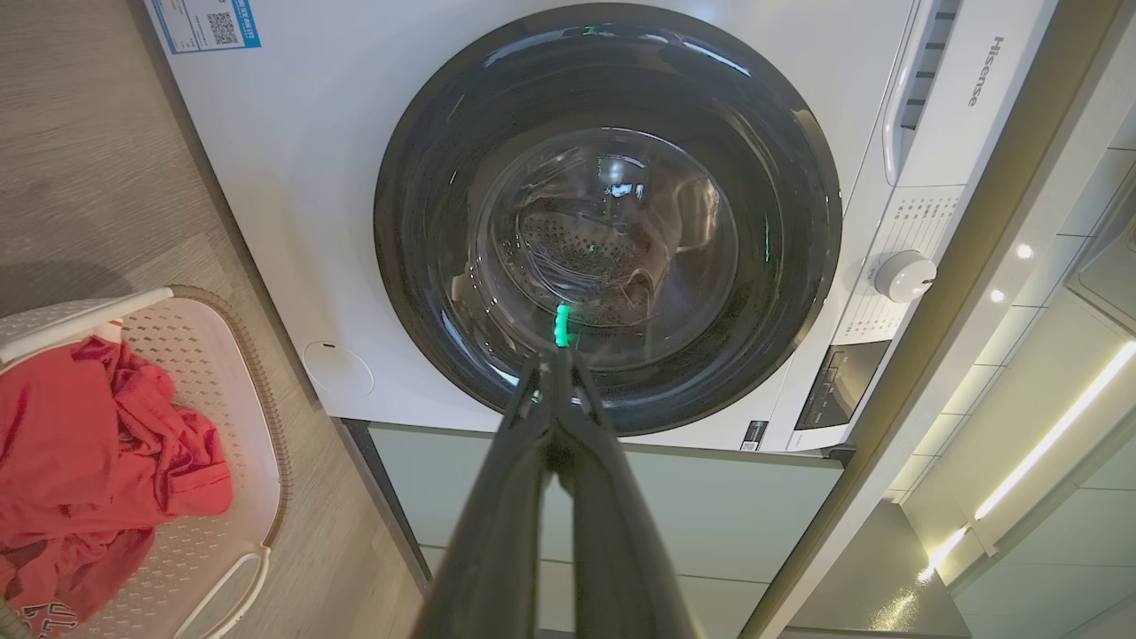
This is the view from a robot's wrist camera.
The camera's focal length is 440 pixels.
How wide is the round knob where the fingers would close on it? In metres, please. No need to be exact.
0.05

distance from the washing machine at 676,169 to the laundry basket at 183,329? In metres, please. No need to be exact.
0.49

